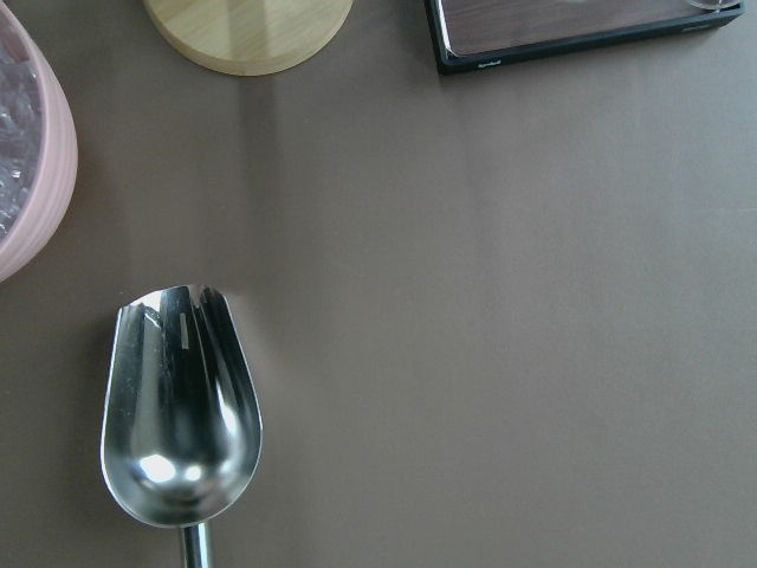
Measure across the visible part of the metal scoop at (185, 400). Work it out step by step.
True span ≈ 14.7 cm
Edges: (171, 526), (199, 286)
Span in the image = √((199 - 171)² + (526 - 286)²) = 242 px
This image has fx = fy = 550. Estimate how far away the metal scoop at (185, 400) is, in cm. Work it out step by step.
Depth = focal length × true span / span in the image = 550 × 14.7 / 242 = 33.4 cm
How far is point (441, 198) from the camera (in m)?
0.377
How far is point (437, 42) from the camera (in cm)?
37.2
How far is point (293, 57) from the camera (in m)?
0.375
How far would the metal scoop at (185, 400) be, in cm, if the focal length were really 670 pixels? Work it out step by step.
Depth = focal length × true span / span in the image = 670 × 14.7 / 242 = 40.7 cm
